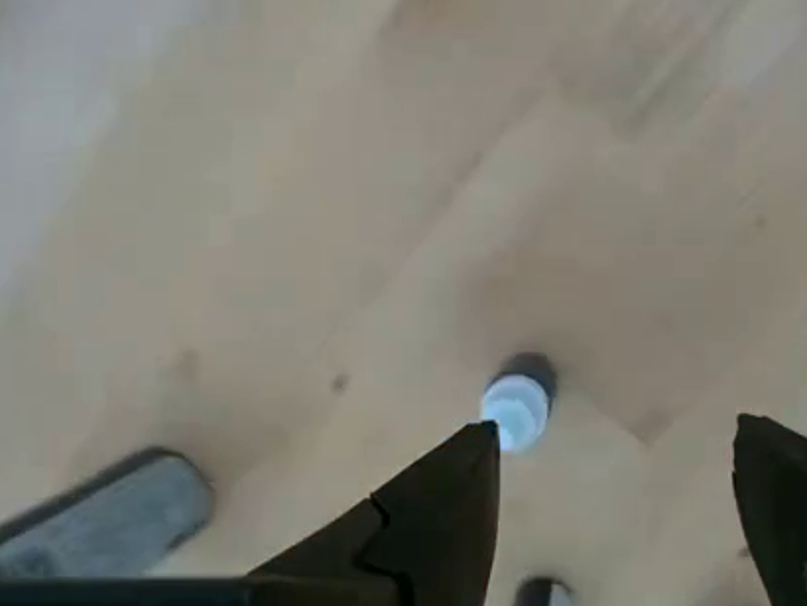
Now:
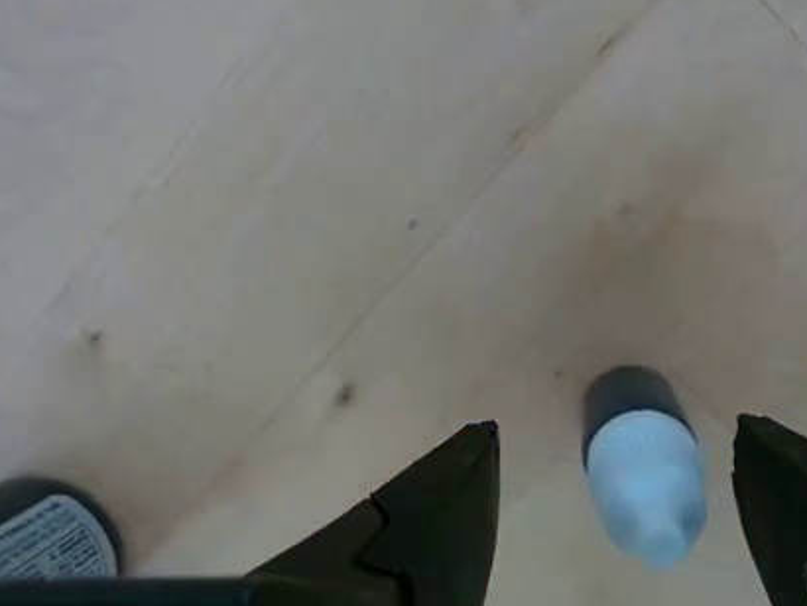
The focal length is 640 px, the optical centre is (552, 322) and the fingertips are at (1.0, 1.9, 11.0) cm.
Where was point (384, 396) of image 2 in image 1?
[368, 383]
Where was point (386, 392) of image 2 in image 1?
[369, 380]
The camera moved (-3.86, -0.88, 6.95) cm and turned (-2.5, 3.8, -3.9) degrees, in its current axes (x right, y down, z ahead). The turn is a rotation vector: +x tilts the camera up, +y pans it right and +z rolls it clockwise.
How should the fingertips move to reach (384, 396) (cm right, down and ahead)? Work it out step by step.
Same point in image 1: (368, 383)
Lens distortion: small
Without the rotation = (368, 383) rotated by (2.5, -3.8, 3.9) degrees = (319, 342)
Shift in x = 319 - 384 = -65 px
Pixels from centre = 319 - 552 = -233 px
Depth = (focal length * move right - pixels from centre * move ahead) / shift = (640 * (-3.86) - (-233) * 6.95) / (-65) = (-2470.4 - (-1619.35)) / (-65) = -851.05 / (-65) = 13.1 cm
Right of the camera = (x - centre x) * depth / focal length = (384 - 552) * 13.1 / 640 = -3.4 cm
Down from the camera = (y - centre y) * depth / focal length = (396 - 322) * 13.1 / 640 = 1.5 cm
From the fingertips = (right, down, depth) - fingertips = (-3.4, 1.5, 13.1) - (1.0, 1.9, 11.0) = (-4.4, -0.4, 2.1) cm
Between the fingers? no
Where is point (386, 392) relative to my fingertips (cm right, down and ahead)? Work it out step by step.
Same point in image 1: (369, 380)
Lens distortion: small
Without the rotation = (369, 380) rotated by (2.5, -3.8, 3.9) degrees = (320, 339)
Shift in x = 320 - 386 = -66 px
Pixels from centre = 320 - 552 = -232 px
Depth = (focal length * move right - pixels from centre * move ahead) / shift = (640 * (-3.86) - (-232) * 6.95) / (-66) = (-2470.4 - (-1612.4)) / (-66) = -858 / (-66) = 13.0 cm
Right of the camera = (x - centre x) * depth / focal length = (386 - 552) * 13.0 / 640 = -3.4 cm
Down from the camera = (y - centre y) * depth / focal length = (392 - 322) * 13.0 / 640 = 1.4 cm
From the fingertips = (right, down, depth) - fingertips = (-3.4, 1.4, 13.0) - (1.0, 1.9, 11.0) = (-4.4, -0.5, 2.0) cm
Between the fingers? no
